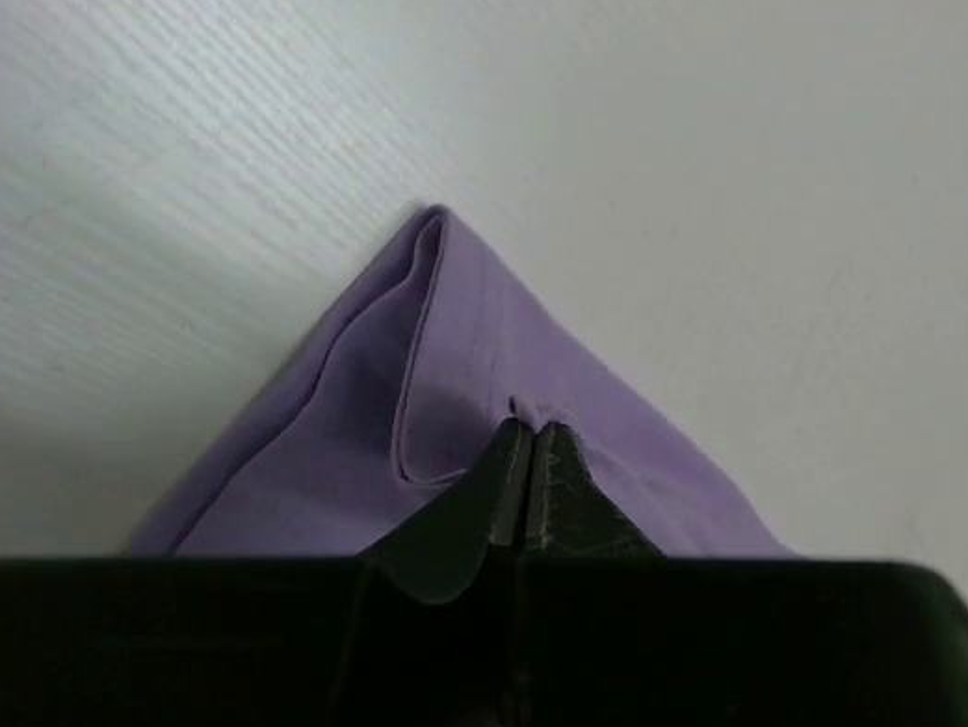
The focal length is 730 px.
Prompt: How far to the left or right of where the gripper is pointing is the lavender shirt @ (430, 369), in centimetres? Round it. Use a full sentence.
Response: The left/right displacement of the lavender shirt @ (430, 369) relative to the tool tip is 3 centimetres left.

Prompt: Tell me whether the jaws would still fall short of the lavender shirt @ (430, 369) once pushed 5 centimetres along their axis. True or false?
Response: false

